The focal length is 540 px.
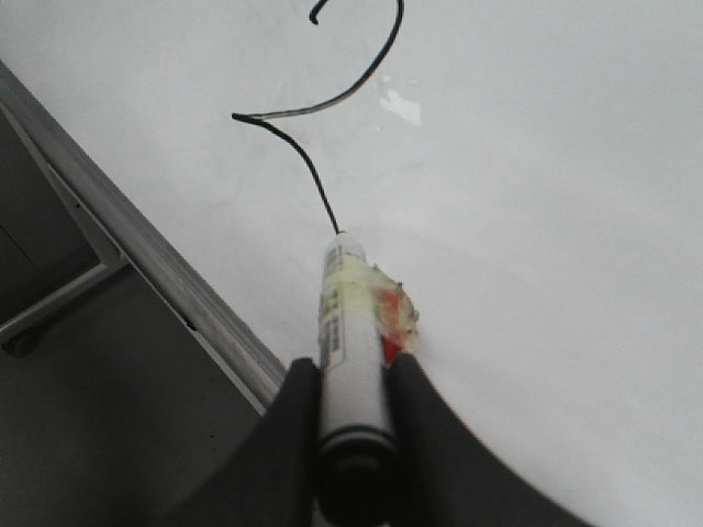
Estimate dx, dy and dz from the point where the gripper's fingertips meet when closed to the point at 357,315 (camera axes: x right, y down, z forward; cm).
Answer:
(0.0, -1.7, 0.8)

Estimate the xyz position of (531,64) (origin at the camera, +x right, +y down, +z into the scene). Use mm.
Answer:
(57, -62, 177)

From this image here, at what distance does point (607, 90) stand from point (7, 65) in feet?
1.227

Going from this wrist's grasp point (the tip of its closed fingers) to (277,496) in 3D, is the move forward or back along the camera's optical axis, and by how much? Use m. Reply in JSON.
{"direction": "back", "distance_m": 0.051}

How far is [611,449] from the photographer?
0.562 ft

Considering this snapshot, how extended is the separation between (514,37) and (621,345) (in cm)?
10.5

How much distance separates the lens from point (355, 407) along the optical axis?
3.58 inches

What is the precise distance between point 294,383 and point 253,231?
0.515 ft

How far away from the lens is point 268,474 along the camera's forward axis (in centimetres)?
7.2

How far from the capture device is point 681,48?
15.5 centimetres

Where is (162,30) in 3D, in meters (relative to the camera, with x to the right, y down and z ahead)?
(-0.097, -0.111, 0.272)

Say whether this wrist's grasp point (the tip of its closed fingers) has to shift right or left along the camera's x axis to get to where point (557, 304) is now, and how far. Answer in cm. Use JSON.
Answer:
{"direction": "right", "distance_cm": 6.5}

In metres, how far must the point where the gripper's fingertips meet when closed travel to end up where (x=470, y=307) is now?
0.087

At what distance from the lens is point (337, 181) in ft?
0.727

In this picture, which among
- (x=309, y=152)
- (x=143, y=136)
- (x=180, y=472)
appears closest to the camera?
(x=309, y=152)

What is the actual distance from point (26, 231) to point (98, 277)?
0.217 meters

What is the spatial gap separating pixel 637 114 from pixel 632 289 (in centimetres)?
5.3

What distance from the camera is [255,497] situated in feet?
0.217

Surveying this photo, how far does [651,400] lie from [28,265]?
1.246 meters

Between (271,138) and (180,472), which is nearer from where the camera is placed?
(271,138)

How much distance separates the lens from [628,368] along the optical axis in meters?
0.167

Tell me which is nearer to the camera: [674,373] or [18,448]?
[674,373]

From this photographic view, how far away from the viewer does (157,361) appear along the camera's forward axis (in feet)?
3.987

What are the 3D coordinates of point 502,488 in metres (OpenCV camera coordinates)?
(0.018, 0.030, 0.068)

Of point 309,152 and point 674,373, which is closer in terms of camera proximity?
point 674,373

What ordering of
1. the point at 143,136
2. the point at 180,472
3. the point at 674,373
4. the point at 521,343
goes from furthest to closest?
the point at 180,472, the point at 143,136, the point at 521,343, the point at 674,373

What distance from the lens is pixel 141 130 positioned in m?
0.286
